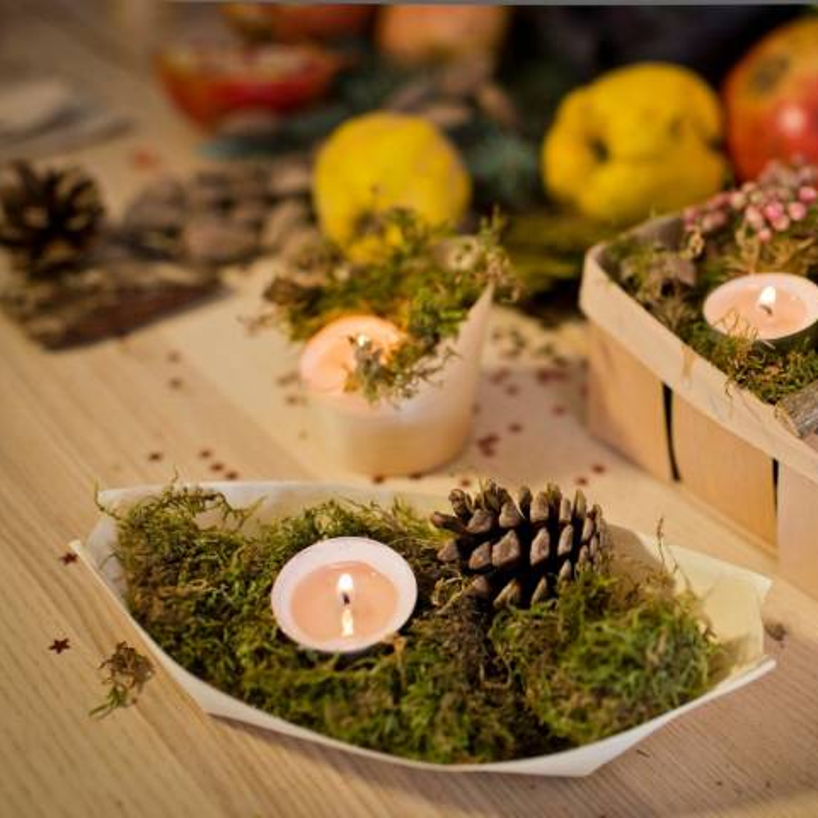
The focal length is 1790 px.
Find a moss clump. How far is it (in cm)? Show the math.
Position in the image: (433, 656)
Endpoints: (126, 580), (699, 692)
Span in pixels = √((699 - 126)² + (692 - 580)²) = 584 px
True span ≈ 15.8 cm
Depth = focal length · true span / span in pixels = 1790 · 15.8 / 584 = 48.4 cm
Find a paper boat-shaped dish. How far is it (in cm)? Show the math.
Position in the image: (585, 759)
Endpoints: (84, 559), (769, 662)
Span in pixels = √((769 - 84)² + (662 - 559)²) = 693 px
True span ≈ 19.1 cm
Depth = focal length · true span / span in pixels = 1790 · 19.1 / 693 = 49.3 cm
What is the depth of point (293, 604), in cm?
49.2
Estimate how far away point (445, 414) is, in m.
0.578
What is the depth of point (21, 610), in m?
0.532
